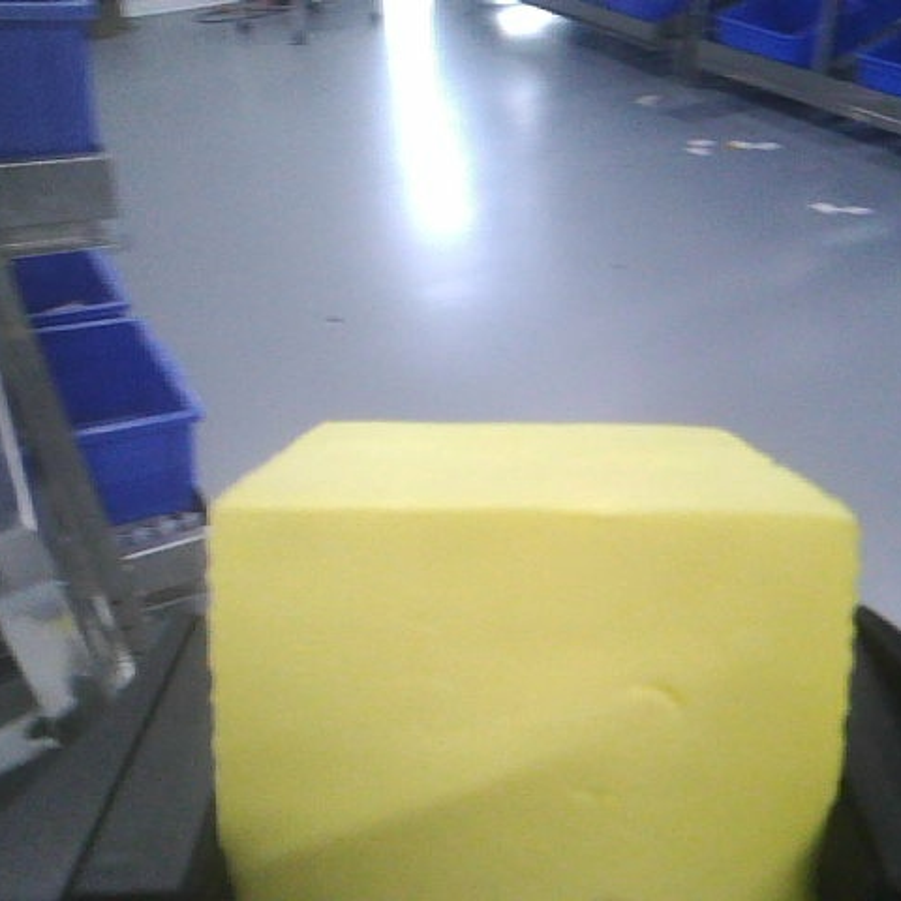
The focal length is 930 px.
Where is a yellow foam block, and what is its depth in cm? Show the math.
Pixel: (532, 657)
Edge pixels: (211, 660), (851, 660)
Apparent size = 851 - 211 = 640 px
Actual size ≈ 5.4 cm
Distance = focal length · actual size / apparent size = 930 · 5.4 / 640 = 7.8 cm
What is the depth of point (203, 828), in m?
0.079
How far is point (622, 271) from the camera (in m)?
2.474
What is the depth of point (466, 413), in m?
1.965
